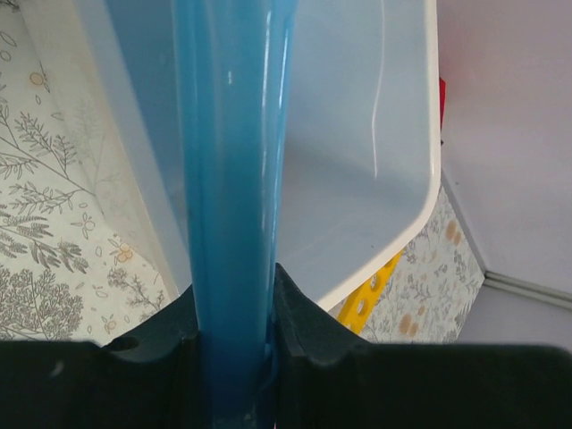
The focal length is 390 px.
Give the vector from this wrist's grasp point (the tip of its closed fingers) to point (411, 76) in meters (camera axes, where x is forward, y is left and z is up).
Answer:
(0.124, -0.101, 0.115)

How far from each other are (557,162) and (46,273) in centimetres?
64.9

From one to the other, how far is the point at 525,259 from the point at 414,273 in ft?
1.01

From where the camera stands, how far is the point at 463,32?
1.555 ft

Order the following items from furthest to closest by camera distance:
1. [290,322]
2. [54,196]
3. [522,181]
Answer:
[522,181] > [54,196] > [290,322]

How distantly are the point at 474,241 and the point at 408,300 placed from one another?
25.4cm

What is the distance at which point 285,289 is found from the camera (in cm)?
10.9

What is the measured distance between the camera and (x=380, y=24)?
266 mm

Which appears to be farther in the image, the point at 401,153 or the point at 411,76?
the point at 401,153

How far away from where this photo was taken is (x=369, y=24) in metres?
0.27

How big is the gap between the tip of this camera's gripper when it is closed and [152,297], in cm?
24.0

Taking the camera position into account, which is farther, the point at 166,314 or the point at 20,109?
the point at 20,109

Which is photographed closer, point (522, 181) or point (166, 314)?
point (166, 314)

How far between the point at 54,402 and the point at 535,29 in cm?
53.7

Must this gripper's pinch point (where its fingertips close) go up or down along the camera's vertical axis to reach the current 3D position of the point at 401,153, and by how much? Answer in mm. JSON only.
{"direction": "up", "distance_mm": 67}

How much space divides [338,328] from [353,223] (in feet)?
0.70

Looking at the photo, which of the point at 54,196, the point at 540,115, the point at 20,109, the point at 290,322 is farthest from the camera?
the point at 540,115

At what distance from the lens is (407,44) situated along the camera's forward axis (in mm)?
263

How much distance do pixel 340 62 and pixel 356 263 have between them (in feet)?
0.49

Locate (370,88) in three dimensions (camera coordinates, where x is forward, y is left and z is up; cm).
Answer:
(29.3, -6.2, 9.4)

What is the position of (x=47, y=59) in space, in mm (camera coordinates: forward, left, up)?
(241, 158, 103)

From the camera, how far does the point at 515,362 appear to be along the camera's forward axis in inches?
1.37

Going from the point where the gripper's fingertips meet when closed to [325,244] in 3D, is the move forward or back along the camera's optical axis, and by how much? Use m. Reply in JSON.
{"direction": "forward", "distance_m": 0.130}

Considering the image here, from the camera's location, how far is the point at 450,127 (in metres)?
0.62

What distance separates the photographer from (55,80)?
0.809 feet

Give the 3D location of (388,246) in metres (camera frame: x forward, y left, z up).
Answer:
(0.280, -0.072, -0.023)

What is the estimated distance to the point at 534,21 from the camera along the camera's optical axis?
0.43 metres
